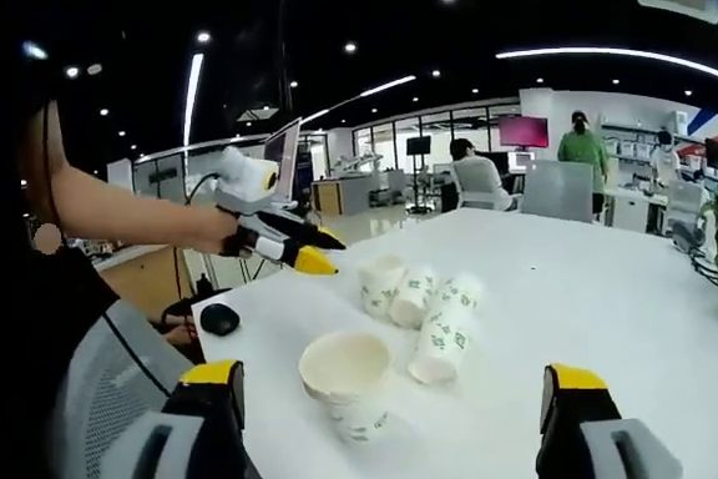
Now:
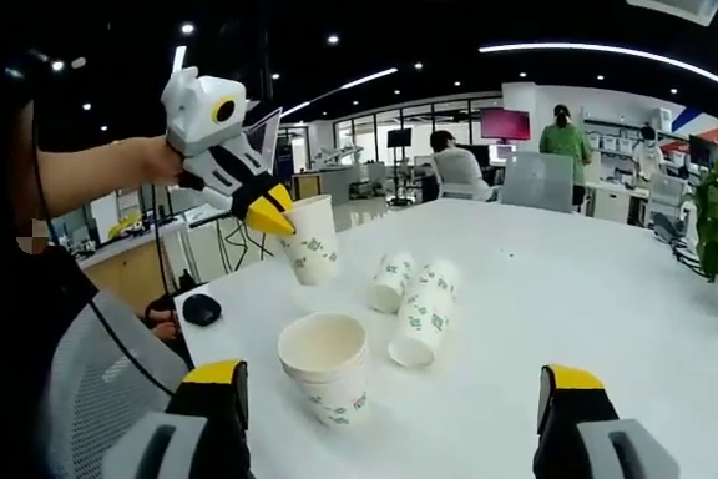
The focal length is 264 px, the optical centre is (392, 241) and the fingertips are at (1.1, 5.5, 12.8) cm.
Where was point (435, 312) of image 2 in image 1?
[458, 330]
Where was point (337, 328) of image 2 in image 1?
[359, 349]
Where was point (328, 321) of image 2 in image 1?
[350, 340]
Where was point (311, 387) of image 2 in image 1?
[332, 407]
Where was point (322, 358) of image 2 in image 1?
[344, 380]
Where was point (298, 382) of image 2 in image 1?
[320, 402]
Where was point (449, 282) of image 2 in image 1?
[471, 298]
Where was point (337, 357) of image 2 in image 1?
[359, 379]
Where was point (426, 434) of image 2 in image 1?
[445, 451]
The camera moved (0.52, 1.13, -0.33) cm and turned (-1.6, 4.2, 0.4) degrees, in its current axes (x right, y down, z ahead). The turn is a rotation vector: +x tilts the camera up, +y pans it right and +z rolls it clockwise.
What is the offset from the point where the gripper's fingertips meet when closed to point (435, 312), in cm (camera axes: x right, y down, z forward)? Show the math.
Match in image 1: (458, 330)
Lens distortion: small
With the camera's turn undone = (458, 330) rotated by (1.6, -4.2, -0.4) degrees = (438, 320)
Parallax in y = 320 - 312 = 8 px, too small to triangulate
Depth by eye: about 28.7 cm
Right of the camera: about 4.9 cm
Down from the camera: about 8.0 cm
From the fingertips = (right, down, depth) - fingertips = (4.9, 8.0, 28.7) - (1.1, 5.5, 12.8) = (3.8, 2.5, 15.9) cm
Between the fingers? no
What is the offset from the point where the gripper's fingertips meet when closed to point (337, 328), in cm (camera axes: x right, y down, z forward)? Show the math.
Match in image 1: (359, 349)
Lens distortion: too large to triangulate
Depth by eye: about 21.5 cm
Right of the camera: about -4.7 cm
Down from the camera: about 7.5 cm
From the fingertips = (right, down, depth) - fingertips = (-4.7, 7.5, 21.5) - (1.1, 5.5, 12.8) = (-5.8, 2.0, 8.7) cm
Between the fingers? no
